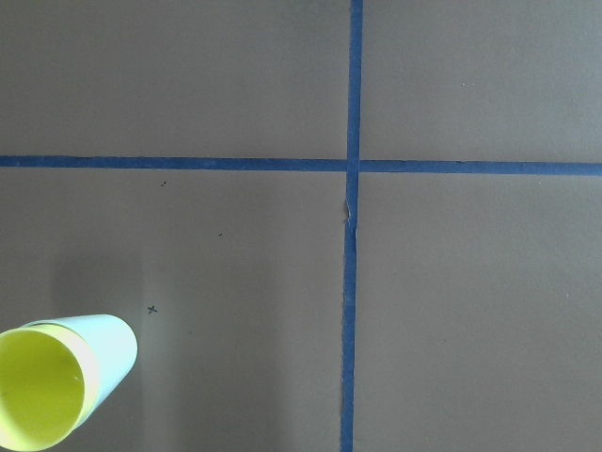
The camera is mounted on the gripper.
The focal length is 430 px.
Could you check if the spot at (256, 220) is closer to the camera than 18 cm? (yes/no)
No
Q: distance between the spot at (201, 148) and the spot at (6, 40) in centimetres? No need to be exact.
20 cm
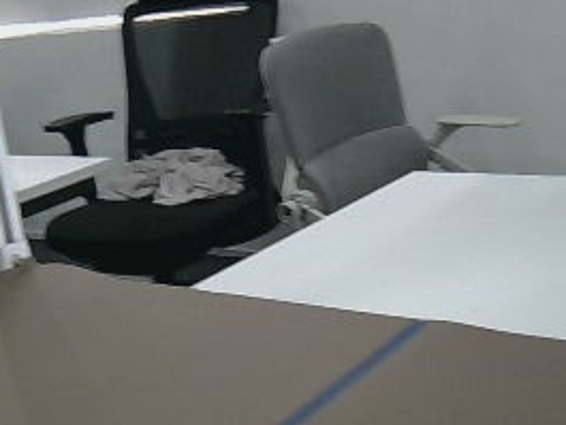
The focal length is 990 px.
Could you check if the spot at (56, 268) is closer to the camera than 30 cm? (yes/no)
No
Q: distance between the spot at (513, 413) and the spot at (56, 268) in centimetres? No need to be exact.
47 cm
